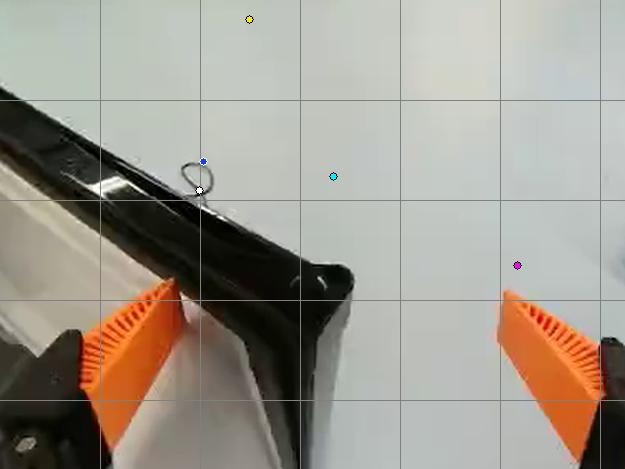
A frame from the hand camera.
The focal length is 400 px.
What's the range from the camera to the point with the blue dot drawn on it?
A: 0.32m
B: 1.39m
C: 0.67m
B

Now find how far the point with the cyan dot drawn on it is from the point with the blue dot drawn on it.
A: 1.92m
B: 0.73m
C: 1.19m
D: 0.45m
D

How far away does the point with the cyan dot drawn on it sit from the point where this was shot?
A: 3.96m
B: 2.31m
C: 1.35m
C

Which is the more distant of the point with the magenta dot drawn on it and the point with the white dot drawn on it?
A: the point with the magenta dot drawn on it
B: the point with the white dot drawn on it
B

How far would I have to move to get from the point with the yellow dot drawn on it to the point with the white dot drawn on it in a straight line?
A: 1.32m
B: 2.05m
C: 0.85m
A

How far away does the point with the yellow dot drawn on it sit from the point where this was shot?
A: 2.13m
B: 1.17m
A

